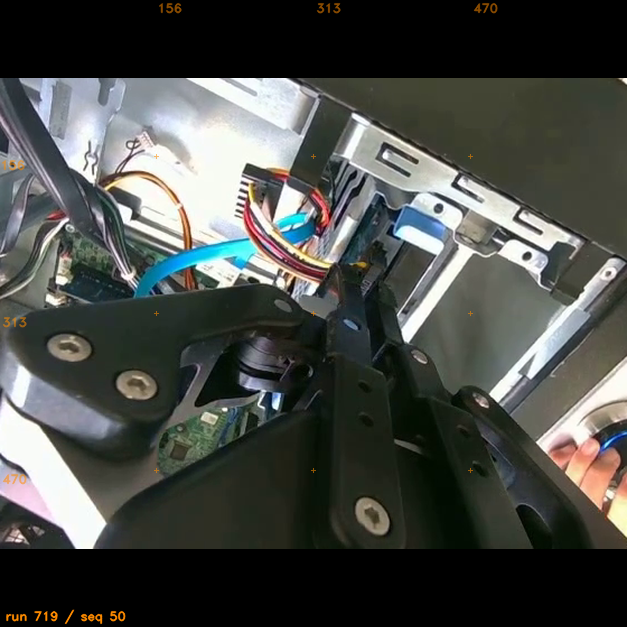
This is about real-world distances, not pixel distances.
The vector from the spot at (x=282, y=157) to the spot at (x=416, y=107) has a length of 7.4 inches.
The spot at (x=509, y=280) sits 8.7 inches from the camera.
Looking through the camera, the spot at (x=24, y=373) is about 2.5 inches away.
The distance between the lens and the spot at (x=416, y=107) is 4.5 inches.
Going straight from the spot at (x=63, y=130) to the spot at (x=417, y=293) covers 7.7 inches.
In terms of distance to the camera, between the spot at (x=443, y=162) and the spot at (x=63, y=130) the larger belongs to the spot at (x=63, y=130).
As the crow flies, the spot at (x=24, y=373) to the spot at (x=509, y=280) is 8.3 inches.
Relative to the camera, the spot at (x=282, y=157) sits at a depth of 11.4 inches.
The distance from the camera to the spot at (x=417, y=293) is 6.4 inches.
